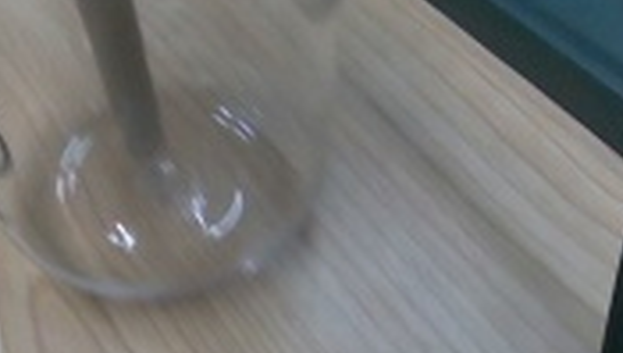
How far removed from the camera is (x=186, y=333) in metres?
0.150

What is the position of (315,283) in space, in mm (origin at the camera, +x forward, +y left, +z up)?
(159, 0, -22)

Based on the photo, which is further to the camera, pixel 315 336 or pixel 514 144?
pixel 514 144

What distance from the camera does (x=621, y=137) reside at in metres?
0.183

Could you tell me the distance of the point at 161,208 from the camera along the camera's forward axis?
0.141m

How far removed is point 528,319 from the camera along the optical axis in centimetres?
15.7

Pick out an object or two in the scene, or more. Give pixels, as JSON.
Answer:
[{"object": "jar", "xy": [133, 73]}]

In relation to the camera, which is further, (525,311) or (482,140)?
(482,140)

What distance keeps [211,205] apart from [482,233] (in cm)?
6.1

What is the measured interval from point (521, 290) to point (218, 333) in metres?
0.062

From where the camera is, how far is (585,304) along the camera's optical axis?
0.523ft

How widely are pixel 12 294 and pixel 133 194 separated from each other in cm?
4.0

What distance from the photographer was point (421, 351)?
0.493 ft

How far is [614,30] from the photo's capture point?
189 mm

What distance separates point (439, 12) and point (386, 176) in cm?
6.2

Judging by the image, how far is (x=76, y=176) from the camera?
133 millimetres

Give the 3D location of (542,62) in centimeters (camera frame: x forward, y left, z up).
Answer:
(19.4, -5.4, 2.7)
